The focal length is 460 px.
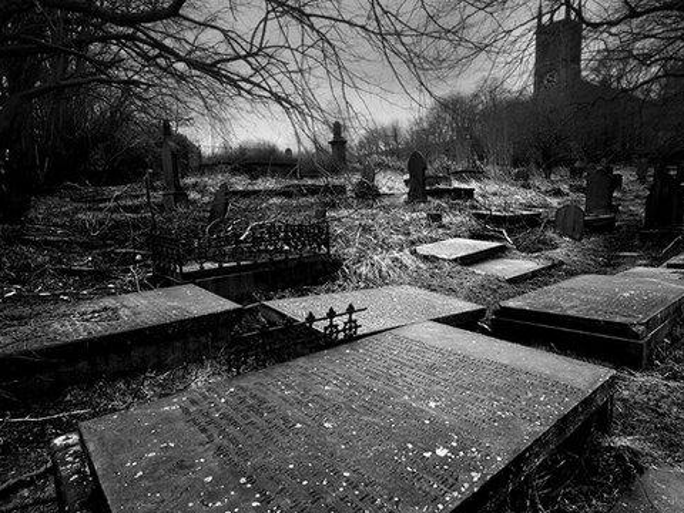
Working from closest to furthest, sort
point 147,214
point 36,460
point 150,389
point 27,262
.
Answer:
point 36,460, point 150,389, point 27,262, point 147,214

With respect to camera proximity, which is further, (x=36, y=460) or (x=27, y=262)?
(x=27, y=262)

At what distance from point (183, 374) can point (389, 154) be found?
101 feet

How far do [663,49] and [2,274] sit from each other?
16159 mm

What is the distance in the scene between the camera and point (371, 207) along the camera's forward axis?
10.8 meters

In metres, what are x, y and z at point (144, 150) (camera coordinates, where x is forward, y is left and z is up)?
(16.60, 7.09, 3.82)

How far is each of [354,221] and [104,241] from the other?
4.18 m

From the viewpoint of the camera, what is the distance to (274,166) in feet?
63.1

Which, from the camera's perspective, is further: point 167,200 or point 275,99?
point 167,200

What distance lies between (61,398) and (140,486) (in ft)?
6.13

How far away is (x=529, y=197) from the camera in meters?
14.0

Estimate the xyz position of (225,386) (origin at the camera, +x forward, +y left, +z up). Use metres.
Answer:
(2.15, 0.54, -0.61)

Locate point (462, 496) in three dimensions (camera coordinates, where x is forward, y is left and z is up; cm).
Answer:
(141, -37, -75)

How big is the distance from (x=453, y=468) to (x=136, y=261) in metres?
5.33

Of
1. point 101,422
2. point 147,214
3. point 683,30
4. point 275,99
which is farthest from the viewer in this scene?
point 683,30

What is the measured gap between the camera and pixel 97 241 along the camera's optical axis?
671cm

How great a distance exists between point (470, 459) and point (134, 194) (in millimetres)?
12082

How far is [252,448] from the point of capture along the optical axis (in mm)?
1658

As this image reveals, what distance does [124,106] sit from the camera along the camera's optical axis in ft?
38.2

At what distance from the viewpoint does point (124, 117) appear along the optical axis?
1437cm

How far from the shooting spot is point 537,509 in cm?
172

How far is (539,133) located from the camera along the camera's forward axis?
2942 centimetres
